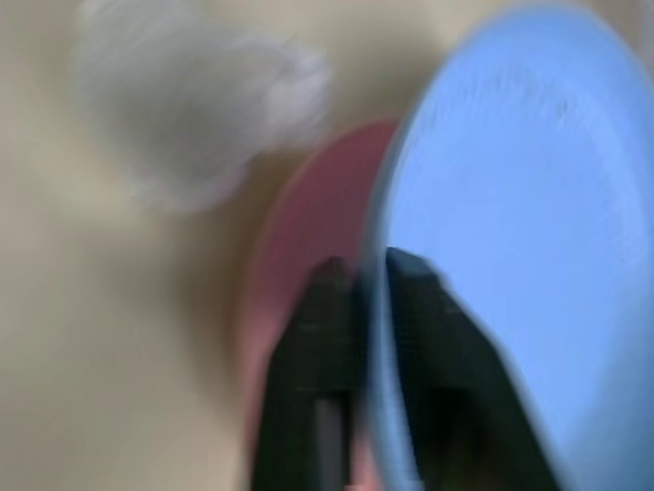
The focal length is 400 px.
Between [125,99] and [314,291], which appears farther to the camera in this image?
[125,99]

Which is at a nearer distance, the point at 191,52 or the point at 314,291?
the point at 314,291

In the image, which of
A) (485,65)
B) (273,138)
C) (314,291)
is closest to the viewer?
(314,291)

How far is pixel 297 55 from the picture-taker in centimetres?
19.7

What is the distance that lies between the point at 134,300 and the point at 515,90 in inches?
6.20

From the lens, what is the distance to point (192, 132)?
16.1 cm

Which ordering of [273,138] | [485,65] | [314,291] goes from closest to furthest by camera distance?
[314,291] < [485,65] < [273,138]

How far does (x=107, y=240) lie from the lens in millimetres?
140

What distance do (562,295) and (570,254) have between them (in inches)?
0.74

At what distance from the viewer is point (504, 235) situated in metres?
0.15

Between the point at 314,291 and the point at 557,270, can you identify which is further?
the point at 557,270

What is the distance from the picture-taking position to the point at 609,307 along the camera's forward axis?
0.18 m

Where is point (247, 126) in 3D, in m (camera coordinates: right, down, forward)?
(-0.032, -0.052, 0.176)

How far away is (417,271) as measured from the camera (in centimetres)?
8.1

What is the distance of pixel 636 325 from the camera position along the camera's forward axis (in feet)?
0.62

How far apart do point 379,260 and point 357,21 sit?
191 mm

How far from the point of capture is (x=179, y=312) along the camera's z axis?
0.494ft

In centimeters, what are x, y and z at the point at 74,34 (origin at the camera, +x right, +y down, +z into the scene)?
(-8.7, -7.4, 14.0)

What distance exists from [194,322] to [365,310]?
9.0 centimetres

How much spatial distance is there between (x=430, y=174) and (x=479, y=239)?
0.03 m

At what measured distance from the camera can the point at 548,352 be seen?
0.16 m

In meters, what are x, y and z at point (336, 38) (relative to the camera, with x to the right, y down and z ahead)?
(0.008, -0.112, 0.217)

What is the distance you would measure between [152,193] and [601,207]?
194 millimetres
